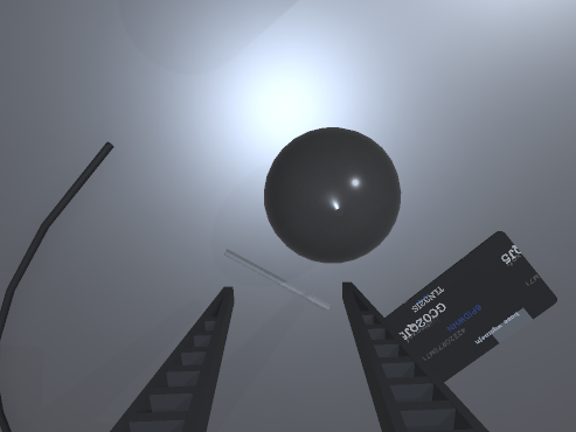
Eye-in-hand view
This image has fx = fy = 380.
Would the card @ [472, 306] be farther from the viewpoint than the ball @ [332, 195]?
Yes
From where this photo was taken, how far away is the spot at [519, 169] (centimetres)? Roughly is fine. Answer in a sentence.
Relative to the camera, the spot at [519, 169] sits at a depth of 19 centimetres.
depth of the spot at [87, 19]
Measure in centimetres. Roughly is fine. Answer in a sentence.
Relative to the camera, the spot at [87, 19] sits at a depth of 17 centimetres.
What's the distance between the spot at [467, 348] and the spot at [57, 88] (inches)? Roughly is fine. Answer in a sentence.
The segment joining the spot at [467, 348] and the spot at [57, 88] has a length of 10 inches.
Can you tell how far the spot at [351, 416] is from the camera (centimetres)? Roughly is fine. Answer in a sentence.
The distance between the lens and the spot at [351, 416] is 22 centimetres.
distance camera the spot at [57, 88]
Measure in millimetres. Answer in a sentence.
The spot at [57, 88] lies at roughly 177 millimetres from the camera.
